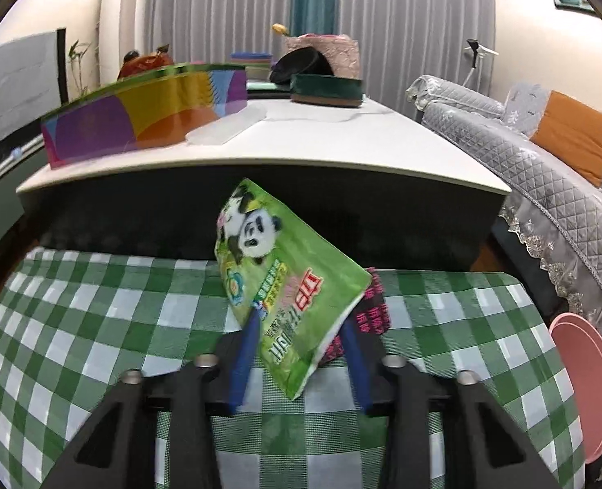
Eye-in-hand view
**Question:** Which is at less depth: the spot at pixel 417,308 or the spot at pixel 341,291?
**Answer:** the spot at pixel 341,291

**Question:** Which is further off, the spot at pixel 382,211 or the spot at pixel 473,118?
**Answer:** the spot at pixel 473,118

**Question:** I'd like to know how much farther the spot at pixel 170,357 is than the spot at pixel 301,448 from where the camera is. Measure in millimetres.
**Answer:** about 39 mm

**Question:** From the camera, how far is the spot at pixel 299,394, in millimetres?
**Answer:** about 132 mm

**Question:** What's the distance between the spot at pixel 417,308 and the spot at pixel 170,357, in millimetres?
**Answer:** about 198 mm

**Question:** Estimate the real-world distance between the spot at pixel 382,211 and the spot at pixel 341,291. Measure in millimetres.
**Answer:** about 100 mm

